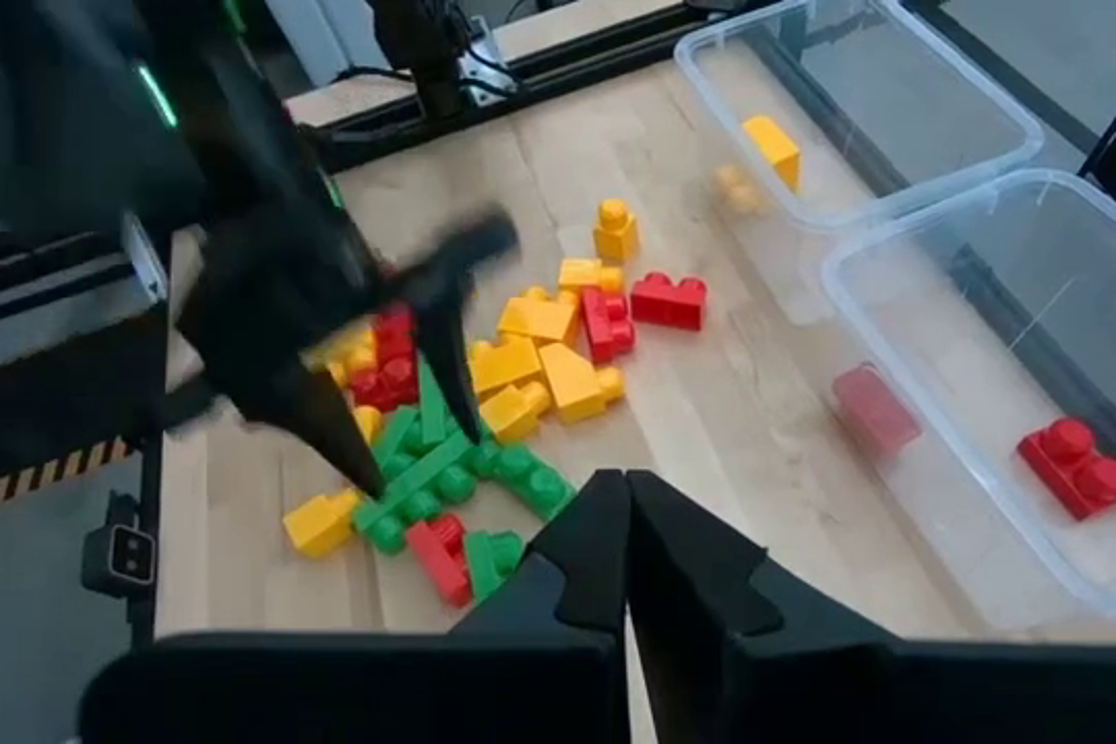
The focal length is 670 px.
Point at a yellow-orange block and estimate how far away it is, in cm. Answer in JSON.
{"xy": [587, 389], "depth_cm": 54.5}
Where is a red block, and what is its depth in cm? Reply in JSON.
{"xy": [1088, 478], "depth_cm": 44.1}
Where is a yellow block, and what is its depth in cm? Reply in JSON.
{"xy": [317, 523], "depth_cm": 51.8}
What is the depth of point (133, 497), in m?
0.58
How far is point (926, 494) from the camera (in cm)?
44.0
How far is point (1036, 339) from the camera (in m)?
0.51
